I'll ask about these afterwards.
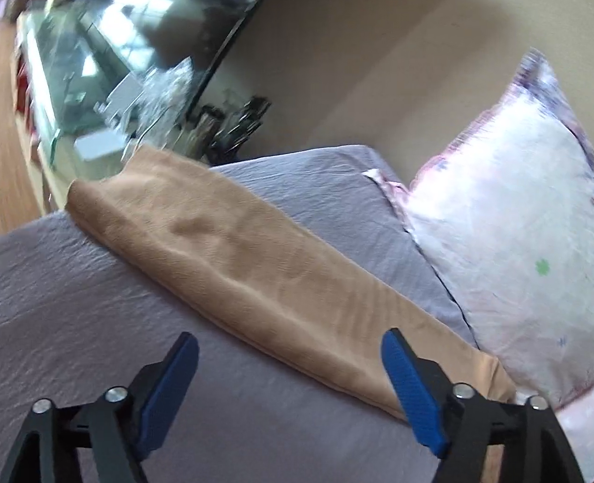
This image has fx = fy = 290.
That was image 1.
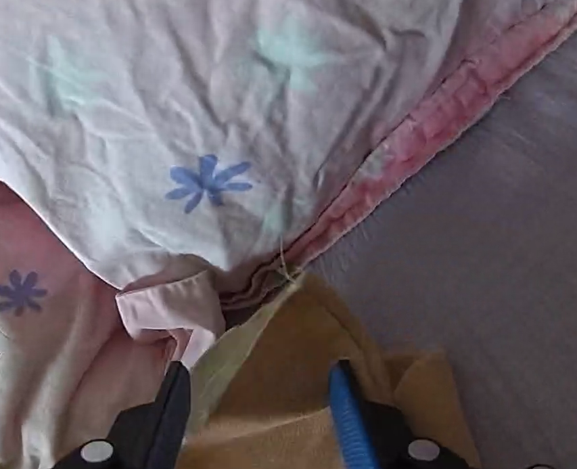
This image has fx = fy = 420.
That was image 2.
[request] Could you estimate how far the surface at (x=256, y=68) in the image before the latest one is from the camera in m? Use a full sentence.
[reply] From the lens, the surface at (x=256, y=68) in the image before the latest one is about 0.660 m away.
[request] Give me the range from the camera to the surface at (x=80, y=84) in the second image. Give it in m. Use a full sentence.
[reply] The surface at (x=80, y=84) in the second image lies at roughly 0.093 m from the camera.
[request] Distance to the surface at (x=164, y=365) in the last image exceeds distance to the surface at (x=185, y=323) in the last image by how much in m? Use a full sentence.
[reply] Depth-wise, the surface at (x=164, y=365) in the last image exceeds the surface at (x=185, y=323) in the last image by 0.030 m.
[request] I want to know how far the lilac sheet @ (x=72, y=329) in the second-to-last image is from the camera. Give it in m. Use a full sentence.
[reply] Measured from the camera, the lilac sheet @ (x=72, y=329) in the second-to-last image is 0.096 m away.
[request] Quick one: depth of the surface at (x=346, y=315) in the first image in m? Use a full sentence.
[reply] The distance between the lens and the surface at (x=346, y=315) in the first image is 0.197 m.
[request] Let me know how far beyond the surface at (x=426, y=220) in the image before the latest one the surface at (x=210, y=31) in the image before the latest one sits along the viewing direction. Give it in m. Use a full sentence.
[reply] The depth gap between the surface at (x=426, y=220) in the image before the latest one and the farther surface at (x=210, y=31) in the image before the latest one is 0.103 m.
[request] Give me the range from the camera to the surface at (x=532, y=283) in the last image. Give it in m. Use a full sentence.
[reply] Measured from the camera, the surface at (x=532, y=283) in the last image is 0.108 m away.
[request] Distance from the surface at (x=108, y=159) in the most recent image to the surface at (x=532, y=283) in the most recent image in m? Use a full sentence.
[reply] The surface at (x=532, y=283) in the most recent image and the surface at (x=108, y=159) in the most recent image sit about 0.129 m from each other.
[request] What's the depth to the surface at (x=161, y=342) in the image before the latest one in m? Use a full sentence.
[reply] The surface at (x=161, y=342) in the image before the latest one sits 0.121 m from the camera.
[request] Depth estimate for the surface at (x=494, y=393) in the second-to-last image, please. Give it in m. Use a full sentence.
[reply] Measured from the camera, the surface at (x=494, y=393) in the second-to-last image is 0.294 m away.
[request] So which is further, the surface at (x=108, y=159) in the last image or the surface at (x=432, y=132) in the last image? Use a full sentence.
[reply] Given the surface at (x=108, y=159) in the last image and the surface at (x=432, y=132) in the last image, the farther one from the lens is the surface at (x=432, y=132) in the last image.
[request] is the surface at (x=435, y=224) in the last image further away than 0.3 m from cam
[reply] no
